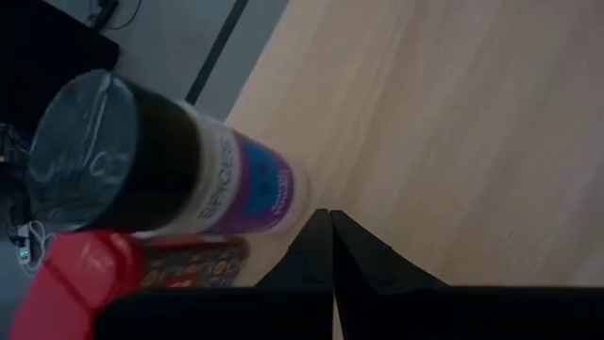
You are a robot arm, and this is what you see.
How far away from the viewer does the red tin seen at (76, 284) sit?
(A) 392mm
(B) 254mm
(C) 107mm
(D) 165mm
C
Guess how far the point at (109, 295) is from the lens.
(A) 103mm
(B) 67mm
A
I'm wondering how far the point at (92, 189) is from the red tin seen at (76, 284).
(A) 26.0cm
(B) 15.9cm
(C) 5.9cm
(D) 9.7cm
C
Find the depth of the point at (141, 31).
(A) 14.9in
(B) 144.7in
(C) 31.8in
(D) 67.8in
D
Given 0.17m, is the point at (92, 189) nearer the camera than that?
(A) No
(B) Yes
B
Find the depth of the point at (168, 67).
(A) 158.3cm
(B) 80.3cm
A
